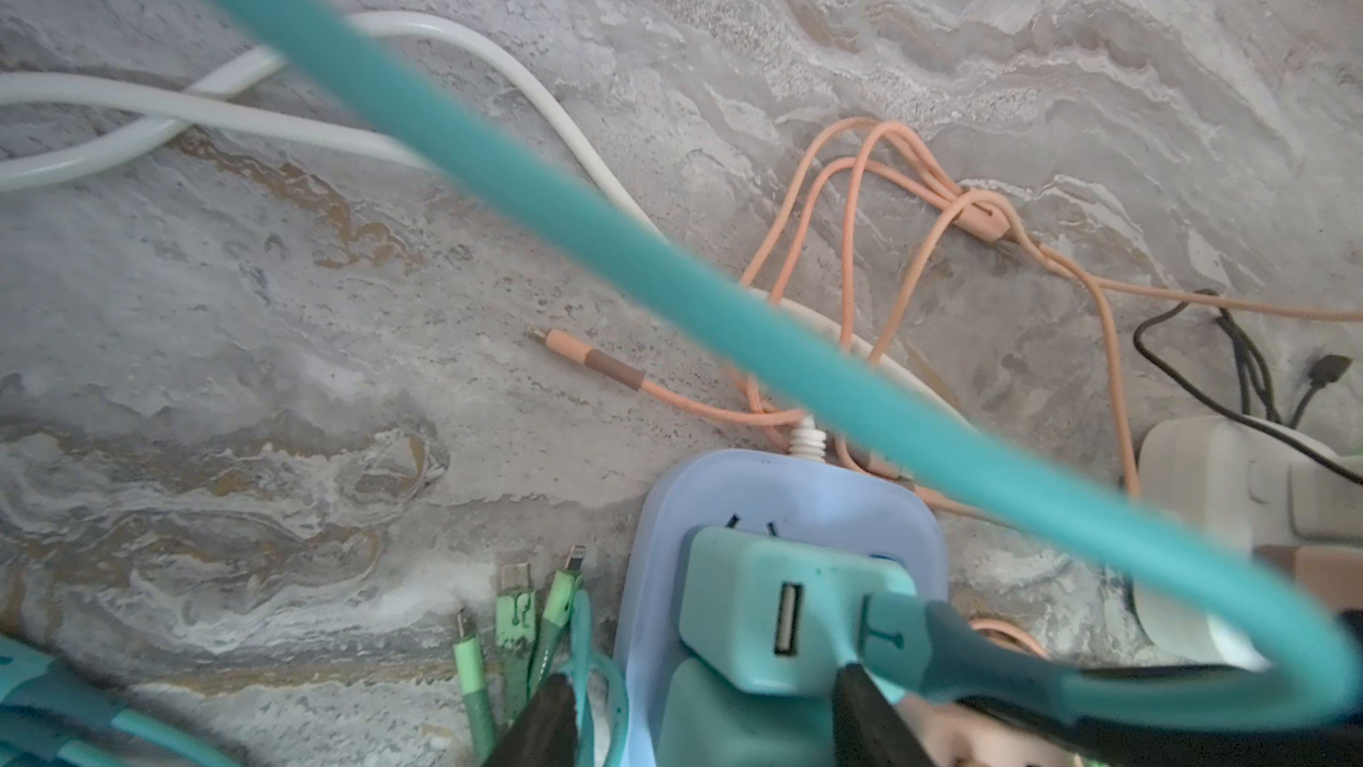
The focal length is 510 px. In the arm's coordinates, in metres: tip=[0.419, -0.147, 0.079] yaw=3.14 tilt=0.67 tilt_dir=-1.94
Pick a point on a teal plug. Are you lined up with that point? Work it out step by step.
Teal plug: pixel (774, 596)
Where the gripper would land if lowered vertically: (652, 627)
Gap right in the picture ≈ 0.018 m
Gap up in the picture ≈ 0.015 m
Picture right, in the arm's axes = (cos(yaw), sin(yaw)) = (cos(3.14), sin(3.14)) = (-1.000, 0.002)
Picture up, in the arm's axes = (-sin(yaw), cos(yaw)) = (-0.002, -1.000)
Move = gap right × picture right + gap up × picture up = 0.018 × (-1.000, 0.002) + 0.015 × (-0.002, -1.000) = (-0.018, -0.015) m
Goal = tip + move = (0.419, -0.147) + (-0.018, -0.015) = (0.401, -0.162) m
Distance to move = √((-0.018)² + (-0.015)²) = 0.023 m
Lined up (within 0.02 m)? 0.023 ≥ 0.02, so no
